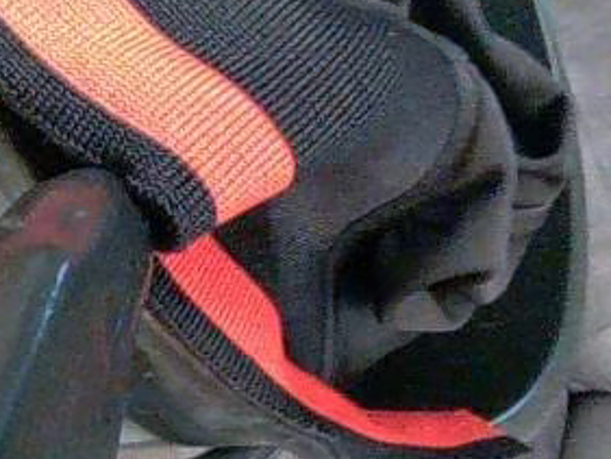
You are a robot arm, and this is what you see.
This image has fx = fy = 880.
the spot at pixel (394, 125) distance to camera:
5 inches.
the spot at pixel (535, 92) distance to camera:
8 inches.
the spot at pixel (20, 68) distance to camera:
4 inches.
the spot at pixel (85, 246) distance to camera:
3 inches.
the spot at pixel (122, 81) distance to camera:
4 inches.
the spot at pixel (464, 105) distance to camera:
6 inches.
